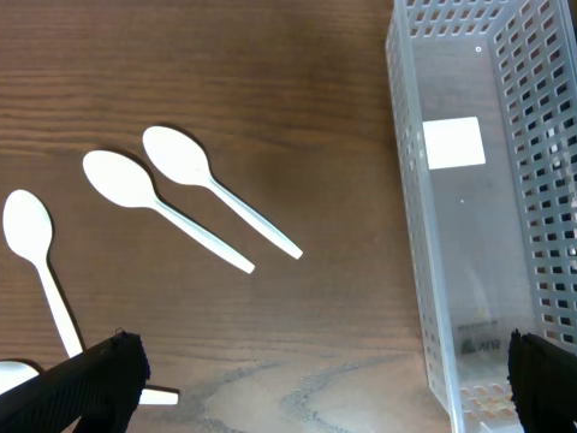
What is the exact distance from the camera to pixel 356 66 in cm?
36.0

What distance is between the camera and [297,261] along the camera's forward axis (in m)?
0.34

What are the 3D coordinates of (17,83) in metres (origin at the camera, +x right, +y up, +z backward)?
(-0.240, 0.118, -0.367)

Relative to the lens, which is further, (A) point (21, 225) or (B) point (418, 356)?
(A) point (21, 225)

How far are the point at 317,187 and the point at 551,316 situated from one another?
8.95 inches

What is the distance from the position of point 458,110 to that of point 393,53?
0.267ft

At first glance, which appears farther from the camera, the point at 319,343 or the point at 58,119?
the point at 58,119

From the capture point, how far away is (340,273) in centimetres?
33.6

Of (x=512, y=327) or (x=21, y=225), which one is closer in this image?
(x=512, y=327)

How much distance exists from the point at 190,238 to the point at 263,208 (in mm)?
68

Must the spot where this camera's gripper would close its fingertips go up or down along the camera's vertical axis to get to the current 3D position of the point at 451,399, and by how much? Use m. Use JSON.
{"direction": "down", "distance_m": 0.082}

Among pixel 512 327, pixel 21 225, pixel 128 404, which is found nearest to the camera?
pixel 128 404

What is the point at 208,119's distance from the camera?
358 mm

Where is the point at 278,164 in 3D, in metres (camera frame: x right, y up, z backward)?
(-0.008, 0.046, -0.350)

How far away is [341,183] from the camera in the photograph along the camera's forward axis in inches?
13.63

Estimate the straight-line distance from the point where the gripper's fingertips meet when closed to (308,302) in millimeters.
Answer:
242

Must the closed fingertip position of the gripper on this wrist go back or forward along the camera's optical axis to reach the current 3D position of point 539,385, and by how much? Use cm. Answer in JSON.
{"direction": "back", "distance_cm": 1.8}

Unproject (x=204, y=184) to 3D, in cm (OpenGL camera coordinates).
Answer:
(-7.2, 2.8, -34.7)

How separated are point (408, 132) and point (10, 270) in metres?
0.35

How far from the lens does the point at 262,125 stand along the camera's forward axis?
35.5 cm

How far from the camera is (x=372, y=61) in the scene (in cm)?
36.1

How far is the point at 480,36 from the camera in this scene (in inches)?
13.97

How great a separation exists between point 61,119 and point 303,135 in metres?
0.21

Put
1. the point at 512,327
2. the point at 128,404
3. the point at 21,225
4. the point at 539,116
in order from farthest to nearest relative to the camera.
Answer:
the point at 21,225, the point at 512,327, the point at 539,116, the point at 128,404

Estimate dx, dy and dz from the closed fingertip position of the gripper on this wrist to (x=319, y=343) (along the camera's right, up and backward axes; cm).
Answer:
(1.9, -7.3, -23.4)

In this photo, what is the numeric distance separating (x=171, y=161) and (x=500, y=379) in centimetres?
34.0

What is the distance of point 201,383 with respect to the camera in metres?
0.33
